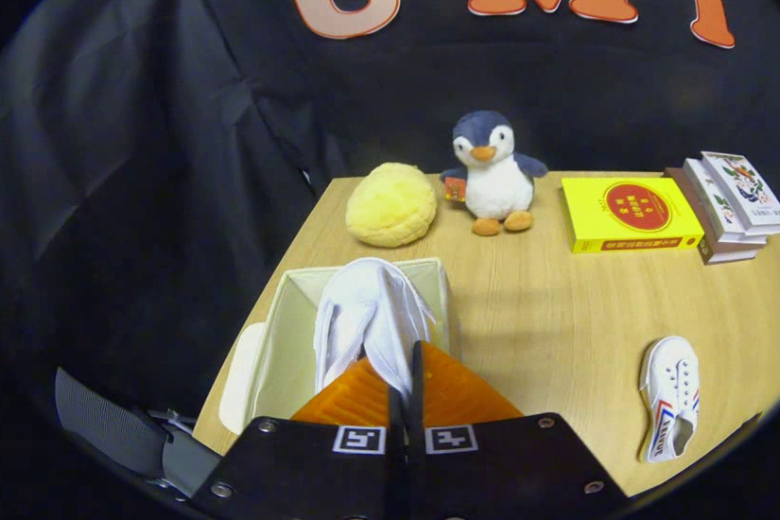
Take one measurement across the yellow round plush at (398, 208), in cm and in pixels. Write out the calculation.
Real size: about 15.1 cm
Opposite edges: (355, 187), (430, 224)
Apparent size = sqrt((430 - 355)^2 + (224 - 187)^2) = 84 px
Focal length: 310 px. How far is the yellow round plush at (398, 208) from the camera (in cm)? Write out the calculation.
Depth = focal length * real size / apparent size = 310 * 15.1 / 84 = 55.7 cm
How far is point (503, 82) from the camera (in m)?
0.606
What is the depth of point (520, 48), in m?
0.526
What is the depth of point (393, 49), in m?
0.633
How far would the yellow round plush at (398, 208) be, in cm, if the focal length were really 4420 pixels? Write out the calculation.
Depth = focal length * real size / apparent size = 4420 * 15.1 / 84 = 794.5 cm
